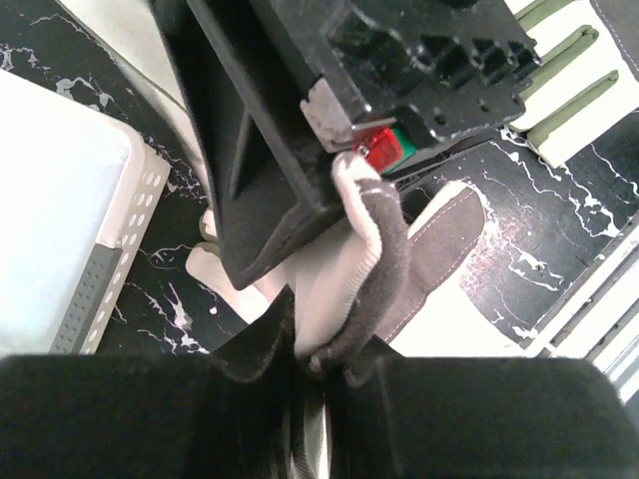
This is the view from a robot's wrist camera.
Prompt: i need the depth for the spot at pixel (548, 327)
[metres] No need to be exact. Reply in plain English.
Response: Depth: 0.30 m.

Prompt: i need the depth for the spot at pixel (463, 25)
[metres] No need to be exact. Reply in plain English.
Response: Depth: 0.07 m.

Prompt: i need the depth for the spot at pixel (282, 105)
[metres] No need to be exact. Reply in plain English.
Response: Depth: 0.07 m.

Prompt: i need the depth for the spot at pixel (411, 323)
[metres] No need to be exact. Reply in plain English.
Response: Depth: 0.29 m.

